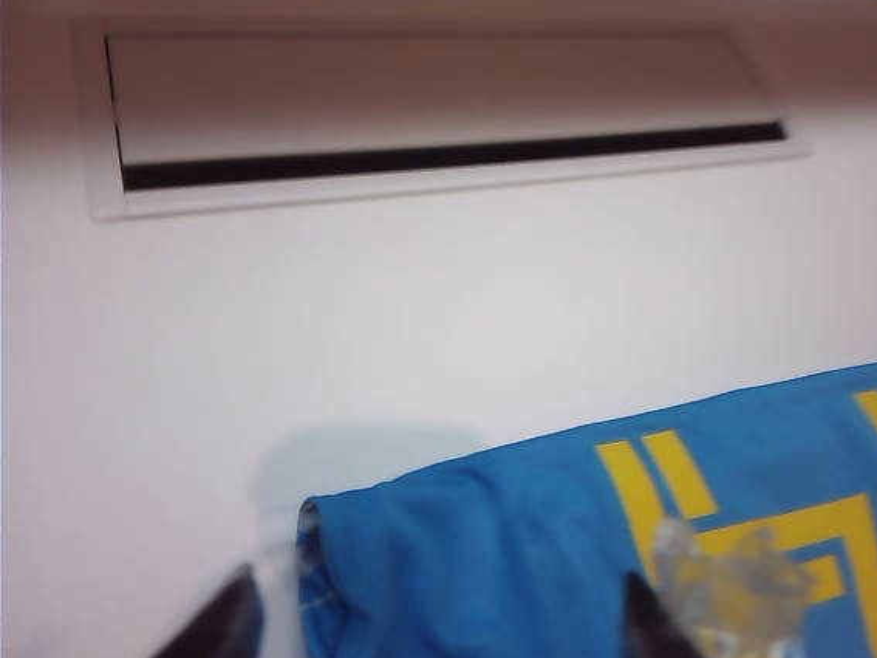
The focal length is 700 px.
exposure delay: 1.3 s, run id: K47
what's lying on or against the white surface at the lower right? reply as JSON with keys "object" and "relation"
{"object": "blue fabric with yellow markings", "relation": "against the white surface"}
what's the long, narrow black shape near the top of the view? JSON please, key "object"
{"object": "slot or gap in a recessed rectangular frame"}
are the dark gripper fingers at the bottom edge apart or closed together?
apart, open
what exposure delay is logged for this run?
The logged exposure delay is 1.3 s.
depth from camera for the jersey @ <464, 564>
246 millimetres
